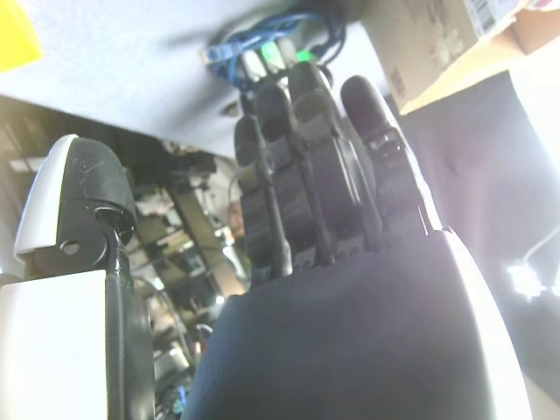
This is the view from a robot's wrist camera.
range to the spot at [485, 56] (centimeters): 37
